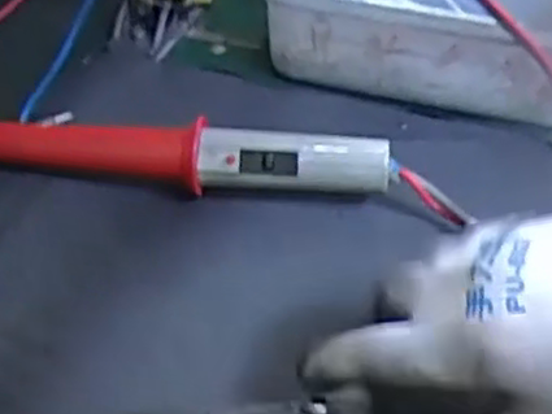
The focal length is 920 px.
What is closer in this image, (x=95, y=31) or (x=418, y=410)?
(x=418, y=410)

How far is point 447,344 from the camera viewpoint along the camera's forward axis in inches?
12.70

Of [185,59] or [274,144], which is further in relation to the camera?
[185,59]

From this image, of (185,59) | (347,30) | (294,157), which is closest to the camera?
(294,157)

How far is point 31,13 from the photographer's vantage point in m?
0.80

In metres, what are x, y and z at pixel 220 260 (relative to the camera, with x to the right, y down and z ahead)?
(-0.030, 0.029, 0.496)

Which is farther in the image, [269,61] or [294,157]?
[269,61]

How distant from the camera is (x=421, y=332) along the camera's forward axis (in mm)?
336

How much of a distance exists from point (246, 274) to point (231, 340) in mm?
51

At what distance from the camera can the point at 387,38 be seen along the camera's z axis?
60.7 cm

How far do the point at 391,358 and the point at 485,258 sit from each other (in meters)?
0.05

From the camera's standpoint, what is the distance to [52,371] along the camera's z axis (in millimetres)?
427

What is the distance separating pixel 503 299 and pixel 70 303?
23.0cm

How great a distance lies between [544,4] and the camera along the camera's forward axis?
711mm

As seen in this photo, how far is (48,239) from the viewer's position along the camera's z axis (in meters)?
0.49

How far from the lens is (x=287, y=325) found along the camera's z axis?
454mm

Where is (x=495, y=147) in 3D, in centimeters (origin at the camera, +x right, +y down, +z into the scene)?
(14.1, -3.8, 59.6)

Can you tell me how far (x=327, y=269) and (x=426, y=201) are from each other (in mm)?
71

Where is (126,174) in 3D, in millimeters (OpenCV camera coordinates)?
(-87, -19, 536)

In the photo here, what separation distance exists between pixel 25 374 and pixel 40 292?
5.0 centimetres

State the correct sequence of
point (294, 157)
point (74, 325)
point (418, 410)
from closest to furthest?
point (418, 410) < point (74, 325) < point (294, 157)

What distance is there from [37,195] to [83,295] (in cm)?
9.3

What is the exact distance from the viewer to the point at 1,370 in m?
0.43
